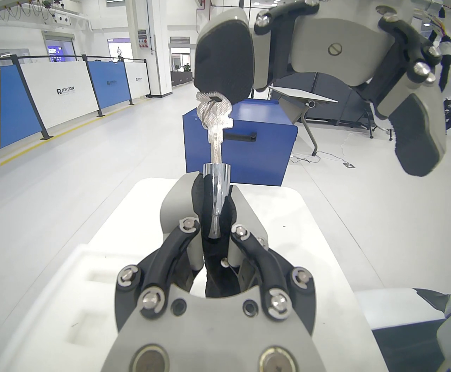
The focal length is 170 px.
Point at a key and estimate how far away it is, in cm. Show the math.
Location: (215, 107)
Edges: (204, 128), (232, 125)
Apparent size = √((232 - 204)² + (128 - 125)²) = 28 px
Physical size ≈ 2.1 cm
Distance = focal length × physical size / apparent size = 170 × 2.1 / 28 = 12.8 cm
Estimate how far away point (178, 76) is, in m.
6.314
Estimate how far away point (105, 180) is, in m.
1.671
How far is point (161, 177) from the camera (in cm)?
178.6
